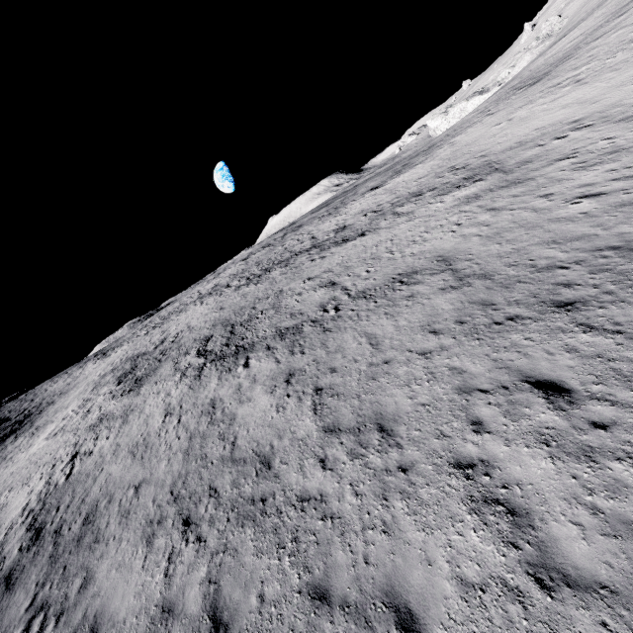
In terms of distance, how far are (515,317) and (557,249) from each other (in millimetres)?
3819

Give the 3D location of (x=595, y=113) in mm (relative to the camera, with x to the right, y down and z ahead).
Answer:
(16415, -11941, 18594)

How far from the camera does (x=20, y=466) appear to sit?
24.4 meters

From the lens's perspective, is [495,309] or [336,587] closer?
[336,587]

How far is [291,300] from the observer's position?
22.1m

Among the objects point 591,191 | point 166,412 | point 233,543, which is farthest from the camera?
point 166,412

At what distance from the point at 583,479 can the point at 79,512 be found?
56.9 ft

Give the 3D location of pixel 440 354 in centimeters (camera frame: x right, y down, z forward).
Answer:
(401, 123, 1023)

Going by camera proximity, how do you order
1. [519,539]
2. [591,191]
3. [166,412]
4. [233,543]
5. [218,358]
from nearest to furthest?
[519,539]
[233,543]
[591,191]
[166,412]
[218,358]

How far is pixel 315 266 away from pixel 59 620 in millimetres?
22524

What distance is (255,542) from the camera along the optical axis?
8.05m

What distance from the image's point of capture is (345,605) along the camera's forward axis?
6051 mm

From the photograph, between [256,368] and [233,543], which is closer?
[233,543]

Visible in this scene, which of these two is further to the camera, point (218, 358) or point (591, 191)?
point (218, 358)

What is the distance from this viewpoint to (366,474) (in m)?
8.09

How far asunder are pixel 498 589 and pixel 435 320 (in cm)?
798

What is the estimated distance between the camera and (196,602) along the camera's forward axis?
7.52 metres

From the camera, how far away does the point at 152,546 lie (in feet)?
31.6

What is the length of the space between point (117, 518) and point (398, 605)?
10.8 m

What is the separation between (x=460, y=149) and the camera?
100ft

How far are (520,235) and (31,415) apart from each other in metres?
64.3

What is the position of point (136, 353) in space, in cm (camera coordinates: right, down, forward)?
(-2256, 466, 3978)

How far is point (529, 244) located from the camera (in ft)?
41.1
